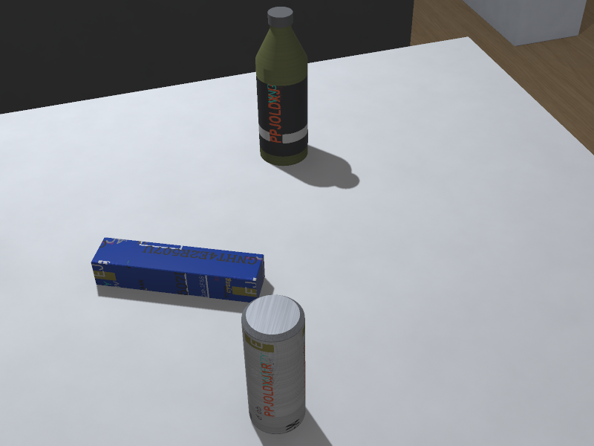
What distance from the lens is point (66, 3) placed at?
1.315 m

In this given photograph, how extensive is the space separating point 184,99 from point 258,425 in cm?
59.9

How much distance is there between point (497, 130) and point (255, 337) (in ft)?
1.971

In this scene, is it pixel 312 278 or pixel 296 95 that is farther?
pixel 296 95

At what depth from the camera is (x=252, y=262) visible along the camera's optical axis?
0.843 m

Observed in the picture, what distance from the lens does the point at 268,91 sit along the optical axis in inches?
38.18

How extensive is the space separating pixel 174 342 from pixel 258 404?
0.149m

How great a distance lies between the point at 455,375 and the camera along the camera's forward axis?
76.7cm

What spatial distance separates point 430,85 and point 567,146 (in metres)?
0.234

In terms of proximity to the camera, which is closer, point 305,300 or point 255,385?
point 255,385

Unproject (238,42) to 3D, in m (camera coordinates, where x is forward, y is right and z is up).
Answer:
(1.458, -0.108, 0.335)

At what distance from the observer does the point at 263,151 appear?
1038 mm

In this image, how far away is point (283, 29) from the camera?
3.063 feet

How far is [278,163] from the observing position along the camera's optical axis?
1036mm

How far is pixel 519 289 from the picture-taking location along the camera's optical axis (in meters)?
0.857

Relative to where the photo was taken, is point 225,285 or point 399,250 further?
point 399,250

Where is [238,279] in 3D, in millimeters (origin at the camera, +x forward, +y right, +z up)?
(826, -61, -60)
